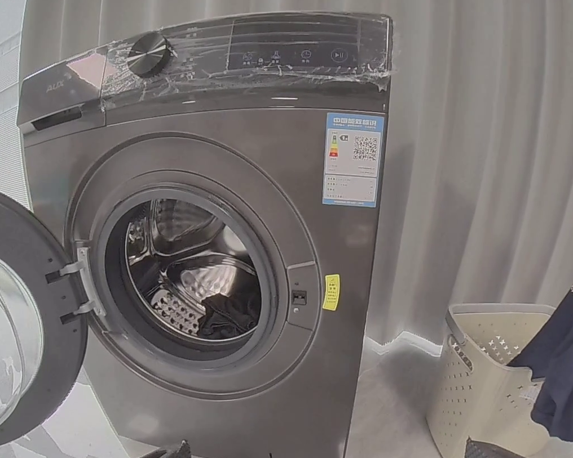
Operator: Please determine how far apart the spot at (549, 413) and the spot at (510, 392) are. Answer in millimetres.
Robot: ~119 mm
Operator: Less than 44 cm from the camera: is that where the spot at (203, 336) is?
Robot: No
